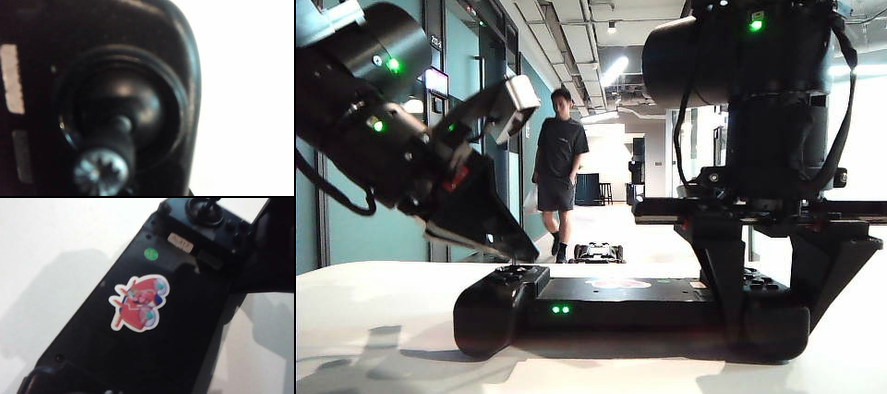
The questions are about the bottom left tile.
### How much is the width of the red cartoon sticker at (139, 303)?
36 mm

